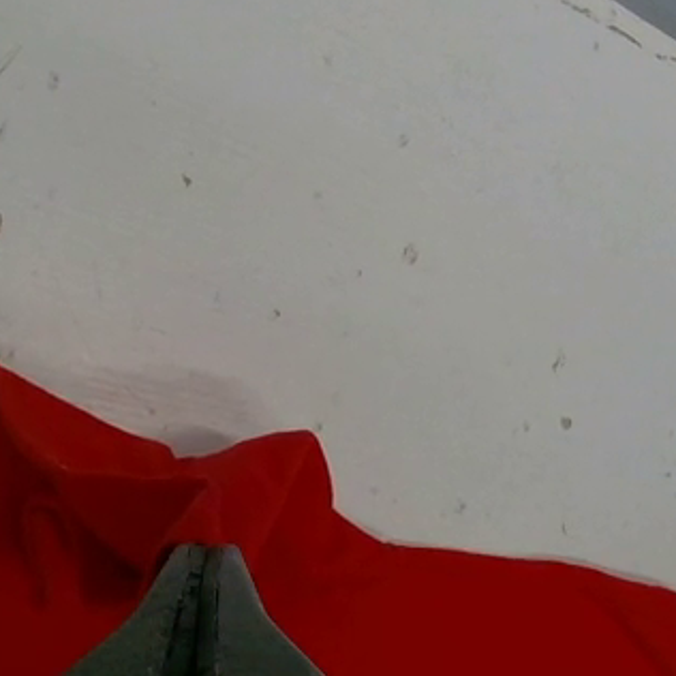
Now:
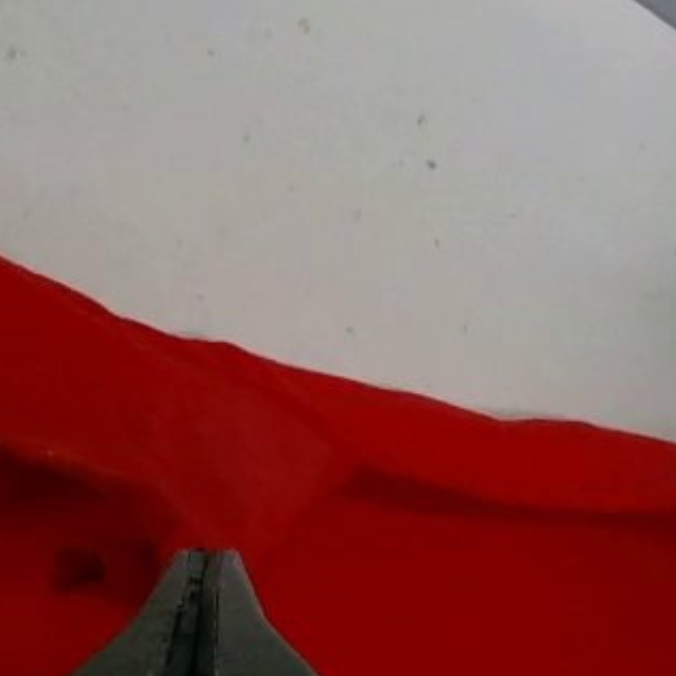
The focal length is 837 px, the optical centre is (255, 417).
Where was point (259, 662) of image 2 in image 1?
on the gripper
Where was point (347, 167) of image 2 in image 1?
[453, 446]
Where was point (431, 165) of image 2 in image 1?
[565, 425]
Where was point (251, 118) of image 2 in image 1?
[326, 398]
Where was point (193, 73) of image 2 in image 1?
[250, 346]
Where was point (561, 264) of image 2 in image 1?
out of view
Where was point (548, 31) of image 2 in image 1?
out of view
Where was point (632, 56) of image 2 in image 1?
out of view
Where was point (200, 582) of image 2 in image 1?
on the gripper
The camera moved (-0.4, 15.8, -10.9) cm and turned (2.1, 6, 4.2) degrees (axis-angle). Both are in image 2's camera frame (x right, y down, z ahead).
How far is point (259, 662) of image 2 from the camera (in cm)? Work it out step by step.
In image 1: it moves with the camera, so can't triangulate
Depth by eye ≈ 9.2 cm
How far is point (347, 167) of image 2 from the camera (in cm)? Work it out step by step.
In image 1: (453, 446)
Lens distortion: small
Without the rotation = (453, 446) rotated by (-2.1, -6, -4.2) degrees = (365, 465)
Shift in y = 465 - 167 = 298 px
Pixels from centre = 465 - 417 = 48 px
Depth = (focal length × move down - pixels from centre × move ahead) / shift = (837 × 15.8 - 48 × (-10.9)) / 298 = (13224.6 - (-523.2)) / 298 = 13747.8 / 298 = 46.1 cm
